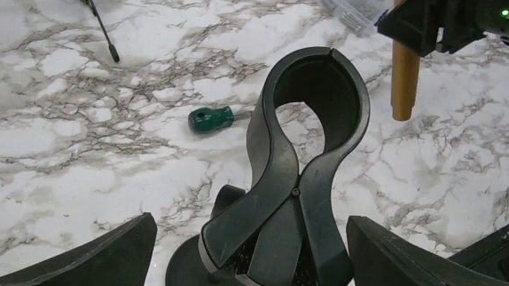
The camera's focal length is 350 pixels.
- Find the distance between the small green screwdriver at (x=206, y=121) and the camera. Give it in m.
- 0.455m
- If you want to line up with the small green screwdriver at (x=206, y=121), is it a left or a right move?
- Left
